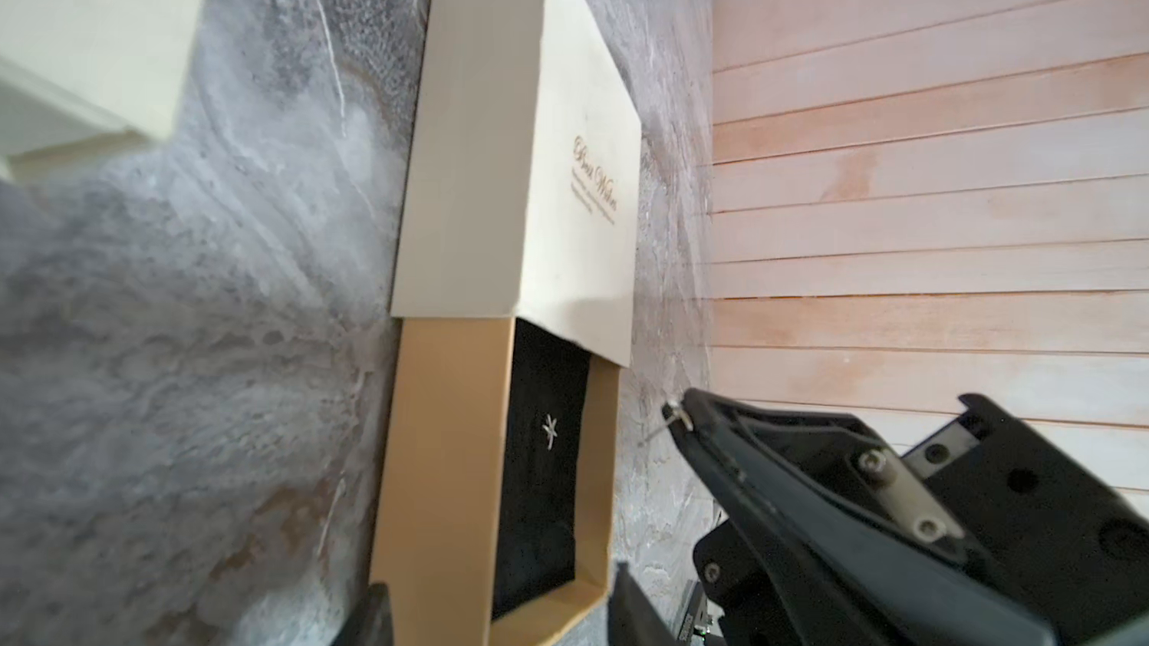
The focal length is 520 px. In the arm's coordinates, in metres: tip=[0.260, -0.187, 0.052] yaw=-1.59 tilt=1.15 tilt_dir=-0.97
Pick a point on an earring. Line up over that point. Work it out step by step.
Earring: at (551, 433)
Spot straight below the gripper: (349, 559)
Error right in the picture ≈ 0.063 m
Error up in the picture ≈ 0.018 m
Picture right, in the arm's axes = (cos(yaw), sin(yaw)) = (cos(-1.59), sin(-1.59)) = (-0.019, -1.000)
Picture up, in the arm's axes = (-sin(yaw), cos(yaw)) = (1.000, -0.019)
Move = error right · picture right + error up · picture up = 0.063 · (-0.019, -1.000) + 0.018 · (1.000, -0.019) = (0.017, -0.063) m
New position = tip + move = (0.260, -0.187) + (0.017, -0.063) = (0.277, -0.250) m
Length of the move = √(0.017² + (-0.063)²) = 0.065 m
Lined up before moving (within 0.02 m)? 0.065 ≥ 0.02, so no
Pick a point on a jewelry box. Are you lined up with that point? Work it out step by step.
Jewelry box: at (518, 153)
Spot straight below the gripper: (349, 559)
Error right in the picture ≈ 0.013 m
Error up in the picture ≈ 0.083 m
Picture right, in the arm's axes = (cos(yaw), sin(yaw)) = (cos(-1.59), sin(-1.59)) = (-0.019, -1.000)
Picture up, in the arm's axes = (-sin(yaw), cos(yaw)) = (1.000, -0.019)
Move = error right · picture right + error up · picture up = 0.013 · (-0.019, -1.000) + 0.083 · (1.000, -0.019) = (0.083, -0.015) m
New position = tip + move = (0.260, -0.187) + (0.083, -0.015) = (0.343, -0.202) m
Length of the move = √(0.083² + (-0.015)²) = 0.084 m
Lined up (within 0.02 m)? 0.084 ≥ 0.02, so no
